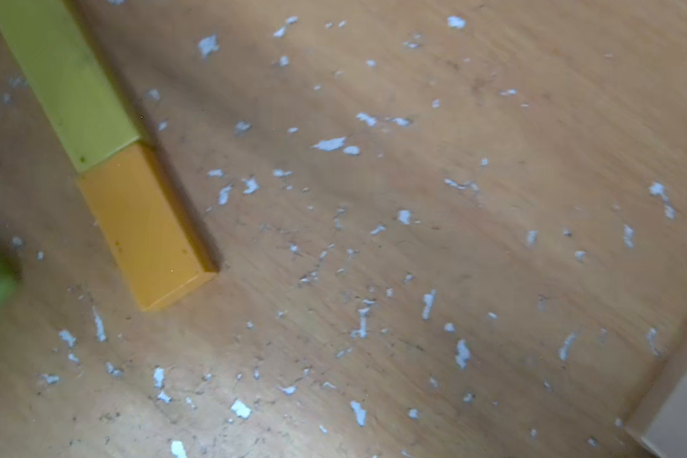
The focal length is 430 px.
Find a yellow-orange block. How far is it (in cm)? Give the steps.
Pixel: (139, 211)
Opposite edges: (108, 159), (182, 296)
Span in pixels = √((182 - 108)² + (296 - 159)²) = 156 px
Real span ≈ 6.2 cm
Distance from the camera = focal length · real span / span in pixels = 430 · 6.2 / 156 = 17.1 cm
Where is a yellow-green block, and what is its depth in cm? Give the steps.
Pixel: (32, 9)
Opposite edges: (30, 85), (96, 48)
Span in pixels = √((96 - 30)² + (85 - 48)²) = 76 px
Real span ≈ 3.1 cm
Distance from the camera = focal length · real span / span in pixels = 430 · 3.1 / 76 = 17.5 cm
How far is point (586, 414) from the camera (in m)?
0.18
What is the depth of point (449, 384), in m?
0.18
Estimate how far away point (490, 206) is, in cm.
19.3
